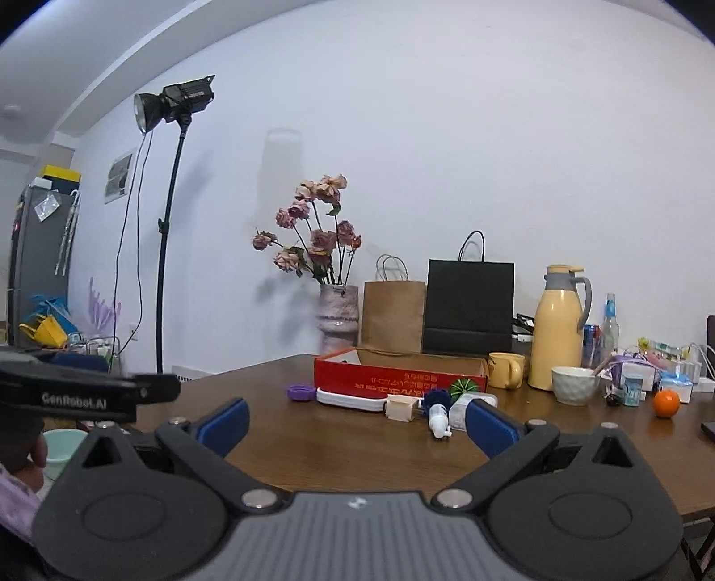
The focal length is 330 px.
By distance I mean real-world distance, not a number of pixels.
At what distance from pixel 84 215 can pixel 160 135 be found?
3.512 feet

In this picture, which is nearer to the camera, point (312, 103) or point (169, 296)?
point (312, 103)

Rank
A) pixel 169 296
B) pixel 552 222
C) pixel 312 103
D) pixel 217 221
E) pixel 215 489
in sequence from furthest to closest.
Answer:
1. pixel 169 296
2. pixel 217 221
3. pixel 312 103
4. pixel 552 222
5. pixel 215 489

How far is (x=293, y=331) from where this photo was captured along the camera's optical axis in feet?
3.969

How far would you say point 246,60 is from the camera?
1.295 m

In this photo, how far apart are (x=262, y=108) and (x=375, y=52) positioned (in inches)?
22.41

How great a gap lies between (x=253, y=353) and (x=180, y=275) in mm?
573

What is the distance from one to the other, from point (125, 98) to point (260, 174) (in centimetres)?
201.9

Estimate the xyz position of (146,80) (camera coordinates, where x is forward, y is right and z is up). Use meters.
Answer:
(1.641, -1.641, 1.861)

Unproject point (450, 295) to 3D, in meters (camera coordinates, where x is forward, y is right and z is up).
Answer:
(0.912, 0.255, 0.075)

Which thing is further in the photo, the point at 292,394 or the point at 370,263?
the point at 370,263

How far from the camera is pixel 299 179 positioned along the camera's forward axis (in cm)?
118.6

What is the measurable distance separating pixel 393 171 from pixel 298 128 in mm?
476

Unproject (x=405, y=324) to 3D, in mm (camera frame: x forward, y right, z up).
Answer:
(990, 139, -7)

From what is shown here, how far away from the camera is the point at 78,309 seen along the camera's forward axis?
1854mm

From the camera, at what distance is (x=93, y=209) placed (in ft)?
5.896

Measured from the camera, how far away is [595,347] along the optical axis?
2.616 feet

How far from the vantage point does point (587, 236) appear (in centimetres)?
84.9

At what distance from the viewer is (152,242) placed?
1.510 meters

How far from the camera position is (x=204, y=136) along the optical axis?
4.512 ft

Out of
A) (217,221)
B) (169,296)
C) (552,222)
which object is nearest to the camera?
(552,222)

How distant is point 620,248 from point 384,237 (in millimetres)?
806

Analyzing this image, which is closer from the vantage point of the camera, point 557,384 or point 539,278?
point 557,384
